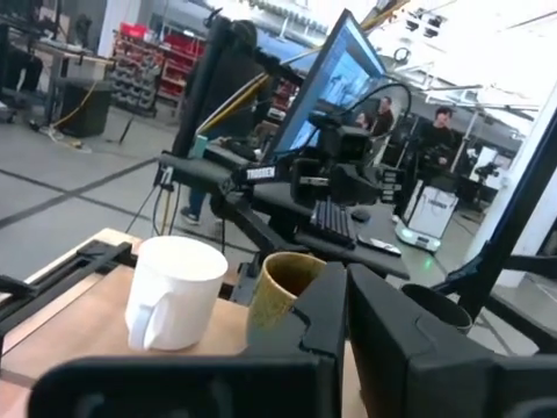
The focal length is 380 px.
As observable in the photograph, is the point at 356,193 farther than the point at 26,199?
No

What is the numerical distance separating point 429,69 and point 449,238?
85.00 inches

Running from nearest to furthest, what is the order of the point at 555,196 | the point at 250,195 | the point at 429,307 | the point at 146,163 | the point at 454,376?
the point at 454,376
the point at 429,307
the point at 250,195
the point at 555,196
the point at 146,163

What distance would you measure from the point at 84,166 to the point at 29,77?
132.4 cm

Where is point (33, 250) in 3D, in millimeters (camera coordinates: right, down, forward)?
(-1334, 226, 2162)

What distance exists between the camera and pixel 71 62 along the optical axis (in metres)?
4.00

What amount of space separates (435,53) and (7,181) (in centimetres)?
459.3

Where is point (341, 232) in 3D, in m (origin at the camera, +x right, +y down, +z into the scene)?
(0.193, 0.072, 1.126)

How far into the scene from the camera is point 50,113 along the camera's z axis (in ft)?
12.76

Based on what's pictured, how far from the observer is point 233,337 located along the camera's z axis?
0.43 meters

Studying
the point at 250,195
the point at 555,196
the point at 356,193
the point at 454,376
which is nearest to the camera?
the point at 454,376

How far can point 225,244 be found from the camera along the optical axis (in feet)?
9.23

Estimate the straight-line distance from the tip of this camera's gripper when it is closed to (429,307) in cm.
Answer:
32.9

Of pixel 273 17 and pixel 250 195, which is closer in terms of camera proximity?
pixel 250 195

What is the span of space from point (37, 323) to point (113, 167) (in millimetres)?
3568

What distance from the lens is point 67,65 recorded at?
3986 millimetres

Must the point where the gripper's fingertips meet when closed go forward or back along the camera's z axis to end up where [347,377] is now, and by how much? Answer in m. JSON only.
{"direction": "forward", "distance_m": 0.314}

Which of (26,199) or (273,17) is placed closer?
(26,199)

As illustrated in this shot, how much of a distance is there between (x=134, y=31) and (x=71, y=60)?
0.99 metres

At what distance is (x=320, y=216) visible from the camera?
3.868 feet

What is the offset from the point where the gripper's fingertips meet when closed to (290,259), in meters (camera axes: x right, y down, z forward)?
(-0.007, 0.031, 0.271)

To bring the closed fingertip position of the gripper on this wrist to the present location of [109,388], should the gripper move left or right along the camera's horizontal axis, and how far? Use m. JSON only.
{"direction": "left", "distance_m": 0.036}

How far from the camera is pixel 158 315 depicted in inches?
13.60

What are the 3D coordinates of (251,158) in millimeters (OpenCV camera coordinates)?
(-88, -170, 1284)

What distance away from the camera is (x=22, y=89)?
13.062 ft

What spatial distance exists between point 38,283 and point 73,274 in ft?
0.21

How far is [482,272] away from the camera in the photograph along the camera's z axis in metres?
0.67
